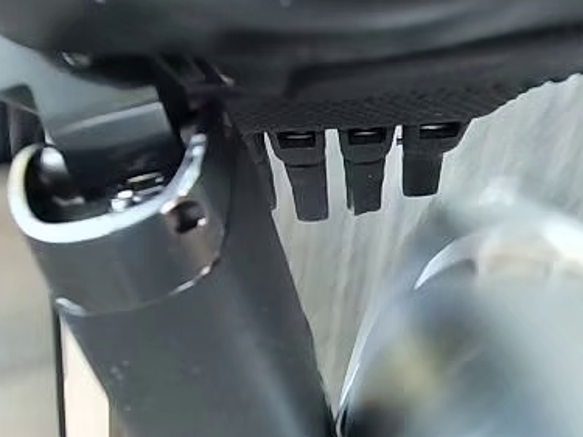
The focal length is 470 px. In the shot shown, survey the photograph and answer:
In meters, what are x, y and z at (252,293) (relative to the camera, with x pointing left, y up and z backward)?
(0.006, -0.011, -0.070)

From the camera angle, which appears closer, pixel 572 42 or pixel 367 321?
pixel 572 42

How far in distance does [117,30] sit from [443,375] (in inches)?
3.33

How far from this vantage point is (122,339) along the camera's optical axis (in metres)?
0.069

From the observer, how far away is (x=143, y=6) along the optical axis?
53 millimetres

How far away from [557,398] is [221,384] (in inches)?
2.48

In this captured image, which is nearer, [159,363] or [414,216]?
[159,363]

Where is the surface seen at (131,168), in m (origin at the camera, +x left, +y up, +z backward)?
(0.022, 0.007, -0.065)

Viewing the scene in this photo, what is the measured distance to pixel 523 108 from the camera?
21.49 inches

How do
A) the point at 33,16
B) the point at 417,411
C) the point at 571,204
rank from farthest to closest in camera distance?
the point at 571,204
the point at 417,411
the point at 33,16

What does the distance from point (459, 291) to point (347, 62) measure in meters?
0.096

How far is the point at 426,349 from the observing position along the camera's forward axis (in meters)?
0.103

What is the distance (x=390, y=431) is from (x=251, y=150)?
2.62 inches

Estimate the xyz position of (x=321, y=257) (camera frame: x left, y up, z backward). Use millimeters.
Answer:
(-44, -59, -694)

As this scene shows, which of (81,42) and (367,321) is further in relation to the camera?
(367,321)

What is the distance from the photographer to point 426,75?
6.4 centimetres

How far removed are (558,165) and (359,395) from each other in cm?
53.1

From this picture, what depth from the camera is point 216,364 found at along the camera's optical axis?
71mm

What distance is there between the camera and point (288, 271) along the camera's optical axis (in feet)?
0.258

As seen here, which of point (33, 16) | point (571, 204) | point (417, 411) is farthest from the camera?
point (571, 204)

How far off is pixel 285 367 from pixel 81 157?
44 mm

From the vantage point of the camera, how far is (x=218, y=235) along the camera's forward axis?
0.214 ft

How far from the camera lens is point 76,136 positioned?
0.064 m
